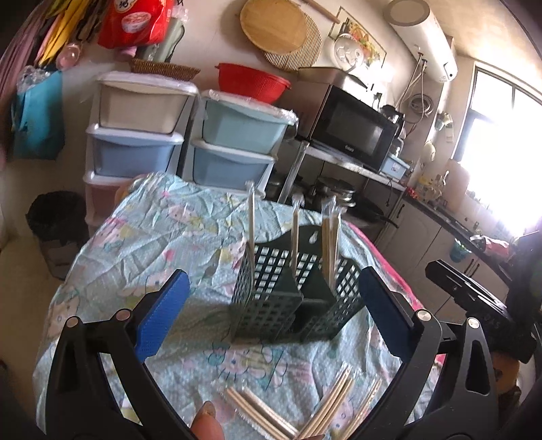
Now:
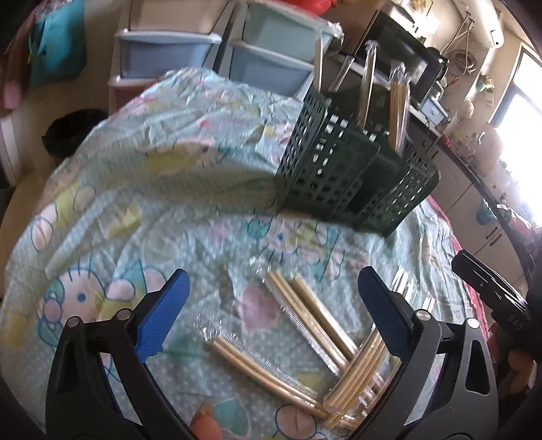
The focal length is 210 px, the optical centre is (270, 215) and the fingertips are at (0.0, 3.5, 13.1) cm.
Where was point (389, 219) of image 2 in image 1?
[335, 322]
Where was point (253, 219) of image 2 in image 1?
[211, 354]
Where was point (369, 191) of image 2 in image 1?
[305, 317]
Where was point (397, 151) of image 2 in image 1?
[330, 278]
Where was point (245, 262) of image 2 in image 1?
[209, 383]
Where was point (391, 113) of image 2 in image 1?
[323, 247]
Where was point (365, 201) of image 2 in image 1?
[303, 324]
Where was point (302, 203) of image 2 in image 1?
[251, 332]
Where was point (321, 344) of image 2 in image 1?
[268, 431]
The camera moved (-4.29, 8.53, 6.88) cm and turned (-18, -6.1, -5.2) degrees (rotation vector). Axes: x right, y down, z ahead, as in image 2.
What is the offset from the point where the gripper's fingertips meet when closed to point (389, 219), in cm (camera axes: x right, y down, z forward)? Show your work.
In image 1: (335, 322)
Lens distortion: too large to triangulate
Depth ≈ 24.2 cm
Right of the camera ≈ 15.5 cm
Down from the camera ≈ 0.4 cm
From the fingertips = (right, down, depth) − fingertips = (15.5, 0.4, 24.2) − (0.0, 3.5, 13.1) = (15.5, -3.1, 11.1) cm
Would closing now pinch that exact spot? no
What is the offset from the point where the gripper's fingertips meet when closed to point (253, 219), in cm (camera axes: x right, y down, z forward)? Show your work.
In image 1: (211, 354)
Lens distortion: too large to triangulate
Depth ≈ 19.2 cm
Right of the camera = (x − centre x) × depth ÷ focal length = (253 − 270) × 19.2 ÷ 210 = -1.6 cm
Down from the camera = (y − centre y) × depth ÷ focal length = (219 − 215) × 19.2 ÷ 210 = 0.4 cm
From the fingertips = (right, down, depth) − fingertips = (-1.6, 0.4, 19.2) − (0.0, 3.5, 13.1) = (-1.6, -3.1, 6.1) cm
Would closing now pinch that exact spot? no
